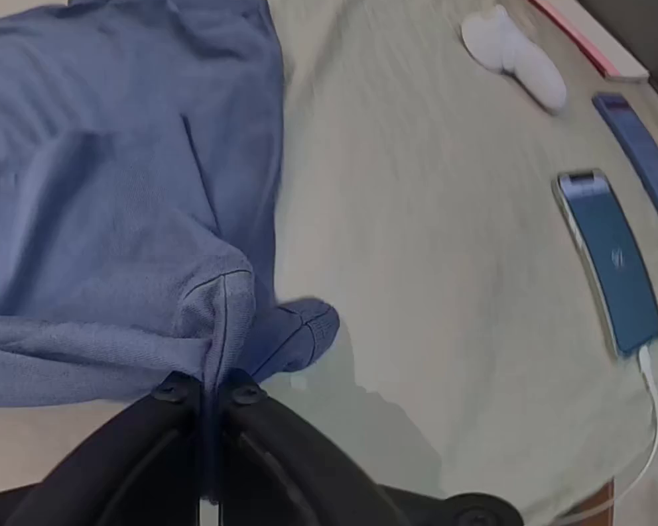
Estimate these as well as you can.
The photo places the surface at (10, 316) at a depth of 154 millimetres.
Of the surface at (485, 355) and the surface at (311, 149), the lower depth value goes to the surface at (485, 355).
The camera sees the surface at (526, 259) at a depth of 243 millimetres.
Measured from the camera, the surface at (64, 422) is 151 millimetres away.
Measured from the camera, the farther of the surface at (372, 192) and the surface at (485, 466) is the surface at (372, 192).
